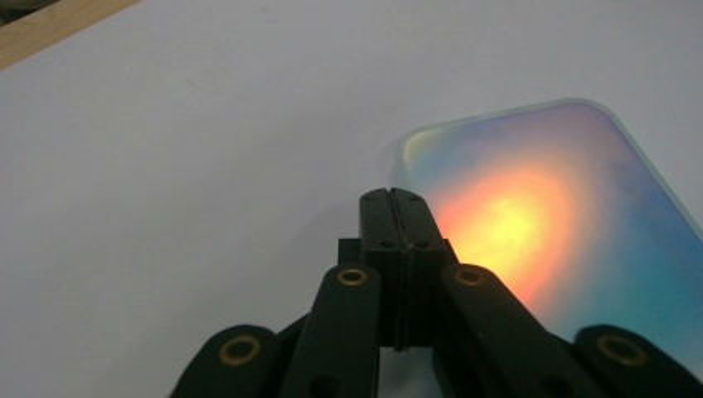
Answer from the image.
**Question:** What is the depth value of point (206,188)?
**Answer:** approx. 5.2 inches

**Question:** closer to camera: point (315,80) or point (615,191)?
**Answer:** point (615,191)

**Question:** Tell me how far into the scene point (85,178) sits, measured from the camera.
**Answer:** approx. 5.5 inches

